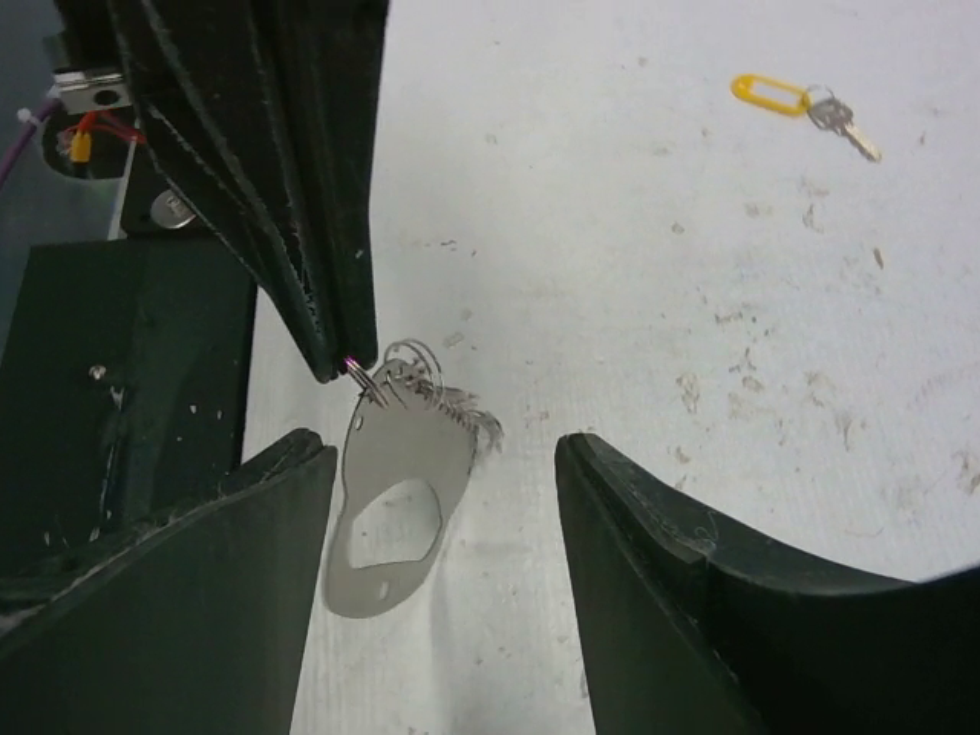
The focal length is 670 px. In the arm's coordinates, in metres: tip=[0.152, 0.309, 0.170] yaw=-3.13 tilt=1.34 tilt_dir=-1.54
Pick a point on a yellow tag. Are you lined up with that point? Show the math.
Yellow tag: pixel (790, 106)
Spot straight below the gripper: (464, 577)
Offset right in the picture ≈ 0.206 m
Offset up in the picture ≈ 0.283 m
Picture right, in the arm's axes = (cos(yaw), sin(yaw)) = (cos(-3.13), sin(-3.13)) = (-1.000, -0.012)
Picture up, in the arm's axes = (-sin(yaw), cos(yaw)) = (0.012, -1.000)
Move = offset right × picture right + offset up × picture up = 0.206 × (-1.000, -0.012) + 0.283 × (0.012, -1.000) = (-0.203, -0.285) m
Target = tip + move = (0.152, 0.309) + (-0.203, -0.285) = (-0.051, 0.024) m
Distance to move = √((-0.203)² + (-0.285)²) = 0.350 m
Lined up (within 0.02 m)? 0.350 ≥ 0.02, so no
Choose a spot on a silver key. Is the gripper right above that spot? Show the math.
Silver key: pixel (830, 114)
Spot straight below the gripper: (464, 577)
Offset right in the picture ≈ 0.230 m
Offset up in the picture ≈ 0.276 m
Picture right, in the arm's axes = (cos(yaw), sin(yaw)) = (cos(-3.13), sin(-3.13)) = (-1.000, -0.012)
Picture up, in the arm's axes = (-sin(yaw), cos(yaw)) = (0.012, -1.000)
Move = offset right × picture right + offset up × picture up = 0.230 × (-1.000, -0.012) + 0.276 × (0.012, -1.000) = (-0.227, -0.279) m
Target = tip + move = (0.152, 0.309) + (-0.227, -0.279) = (-0.075, 0.030) m
Distance to move = √((-0.227)² + (-0.279)²) = 0.360 m
Lined up (within 0.02 m)? 0.360 ≥ 0.02, so no
